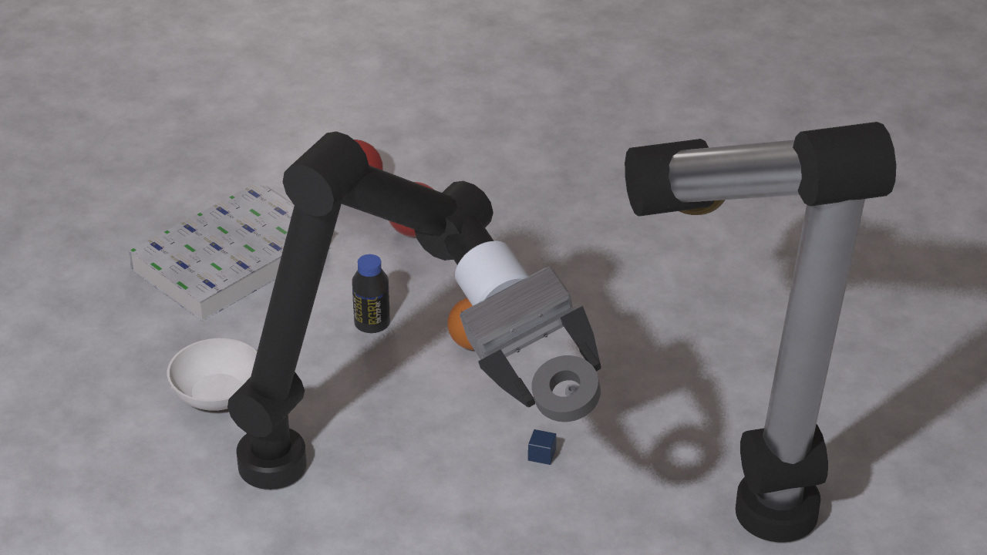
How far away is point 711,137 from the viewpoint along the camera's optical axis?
115.53 inches

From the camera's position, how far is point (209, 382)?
8.219ft

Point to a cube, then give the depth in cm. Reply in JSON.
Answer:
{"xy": [542, 446], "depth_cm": 238.2}

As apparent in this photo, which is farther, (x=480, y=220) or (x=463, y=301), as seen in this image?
(x=463, y=301)

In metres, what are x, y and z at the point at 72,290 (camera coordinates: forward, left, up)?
(2.654, 0.558, -0.017)

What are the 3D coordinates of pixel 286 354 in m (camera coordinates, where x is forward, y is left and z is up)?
(2.231, 0.231, -0.086)

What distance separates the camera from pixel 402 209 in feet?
6.95

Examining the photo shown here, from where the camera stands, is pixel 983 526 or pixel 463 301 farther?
pixel 463 301

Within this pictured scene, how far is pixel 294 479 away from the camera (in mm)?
2365

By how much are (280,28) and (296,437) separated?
3.236ft

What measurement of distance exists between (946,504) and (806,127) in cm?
78.3

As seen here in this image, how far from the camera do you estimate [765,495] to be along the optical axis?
89.98 inches

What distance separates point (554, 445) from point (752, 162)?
53.9 centimetres

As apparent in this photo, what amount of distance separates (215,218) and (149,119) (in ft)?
1.04

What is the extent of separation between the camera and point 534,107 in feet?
9.83

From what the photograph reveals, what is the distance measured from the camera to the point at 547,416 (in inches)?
80.63

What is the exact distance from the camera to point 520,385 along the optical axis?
6.763ft

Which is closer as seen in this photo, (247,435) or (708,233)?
(247,435)
